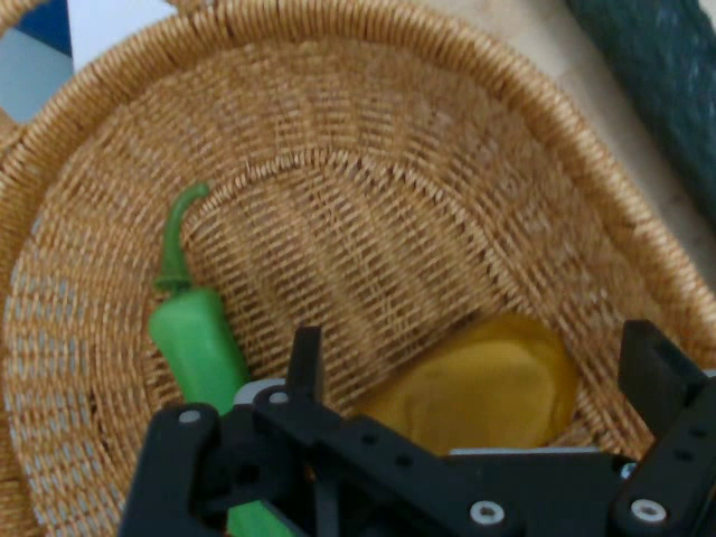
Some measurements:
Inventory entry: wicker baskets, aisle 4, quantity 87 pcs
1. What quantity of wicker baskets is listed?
87 pcs
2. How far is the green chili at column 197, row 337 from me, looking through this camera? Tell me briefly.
About 0.272 m from the camera.
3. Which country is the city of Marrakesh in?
Morocco
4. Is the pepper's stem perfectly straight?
No, the pepper's stem is curved.
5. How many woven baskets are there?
Just one
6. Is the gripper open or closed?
The gripper is open.
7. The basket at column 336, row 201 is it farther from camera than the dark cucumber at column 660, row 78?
yes
